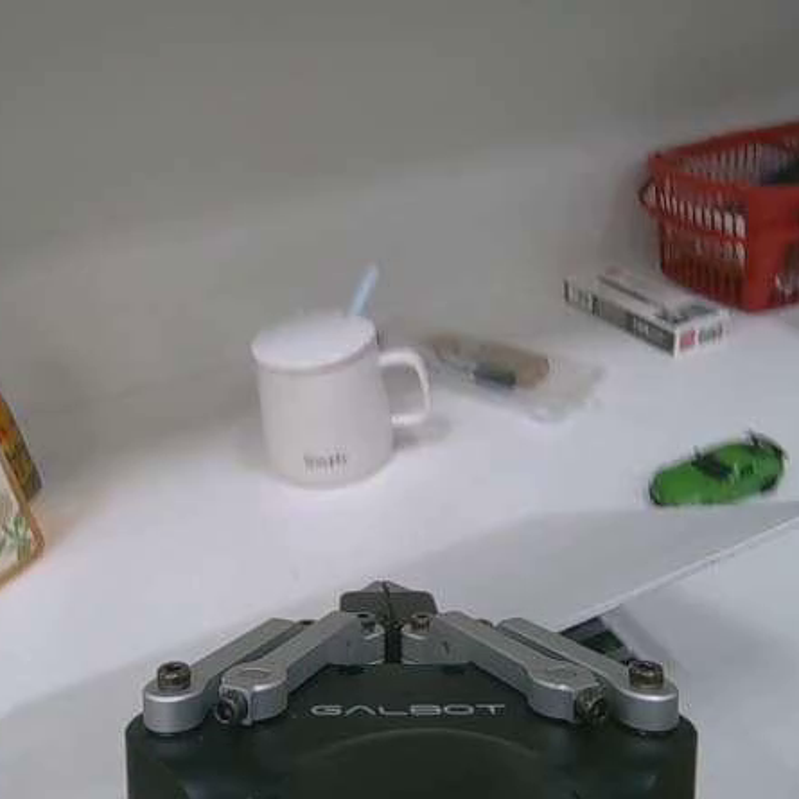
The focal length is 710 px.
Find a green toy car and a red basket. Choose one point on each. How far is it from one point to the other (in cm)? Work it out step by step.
Green toy car: pixel (720, 471), depth ≈ 42.3 cm
Red basket: pixel (780, 209), depth ≈ 55.8 cm
Offset in the image plane ≈ 23.5 cm
Depth offset = 55.8 − 42.3 = 13.5 cm
Straight-line distance = √(offset in the image plane² + depth offset²) = √(23.5² + 13.5²) = 27.1 cm
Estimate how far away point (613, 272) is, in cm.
68.8
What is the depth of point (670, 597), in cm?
37.6
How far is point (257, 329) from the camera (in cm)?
65.7
